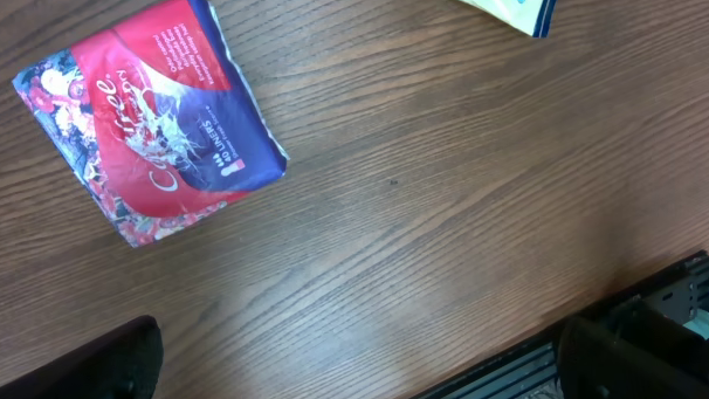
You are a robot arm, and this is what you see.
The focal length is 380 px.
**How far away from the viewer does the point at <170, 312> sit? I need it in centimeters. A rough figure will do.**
33 centimeters

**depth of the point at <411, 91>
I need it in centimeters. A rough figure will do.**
34 centimeters

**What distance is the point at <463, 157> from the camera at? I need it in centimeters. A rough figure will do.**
36 centimeters

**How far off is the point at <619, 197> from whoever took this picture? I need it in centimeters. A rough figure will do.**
43 centimeters

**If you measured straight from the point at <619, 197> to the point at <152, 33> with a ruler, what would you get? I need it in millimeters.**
478 millimeters

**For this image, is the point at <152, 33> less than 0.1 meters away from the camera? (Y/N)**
N

